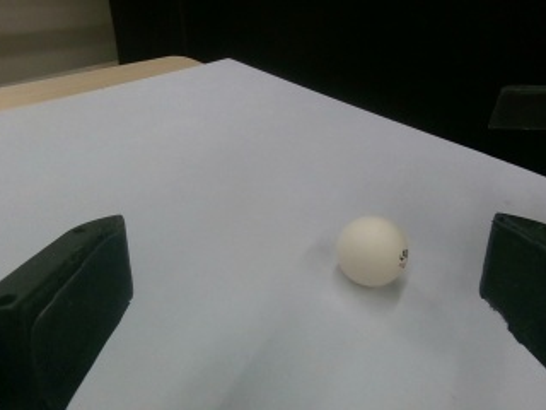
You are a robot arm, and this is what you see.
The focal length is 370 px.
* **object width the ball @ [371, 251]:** 38mm
